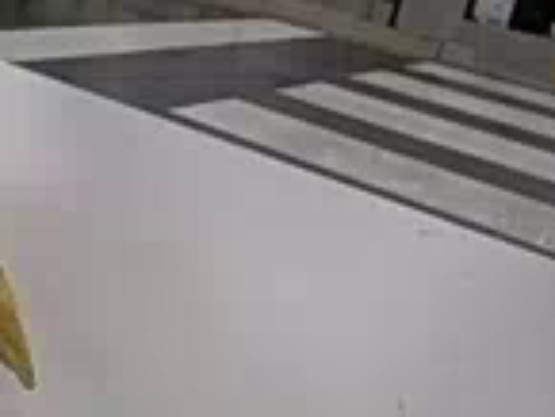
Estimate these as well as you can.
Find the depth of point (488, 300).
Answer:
41.1 centimetres
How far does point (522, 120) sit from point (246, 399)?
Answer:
487.0 centimetres
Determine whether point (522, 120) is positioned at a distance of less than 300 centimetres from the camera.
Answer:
No
